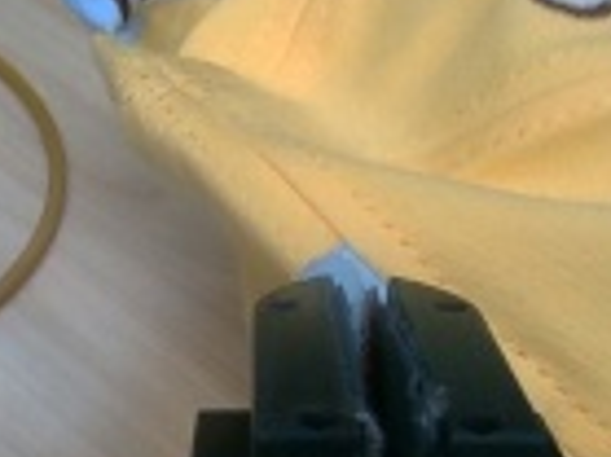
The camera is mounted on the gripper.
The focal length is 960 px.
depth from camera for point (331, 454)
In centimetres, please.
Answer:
7.8 cm
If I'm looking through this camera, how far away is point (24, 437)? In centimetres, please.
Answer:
26.0 cm
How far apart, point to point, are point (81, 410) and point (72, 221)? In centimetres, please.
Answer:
7.1 cm
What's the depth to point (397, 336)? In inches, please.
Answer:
3.9 in
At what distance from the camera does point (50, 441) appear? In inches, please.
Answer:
10.3 in
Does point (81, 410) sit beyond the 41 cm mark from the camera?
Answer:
no
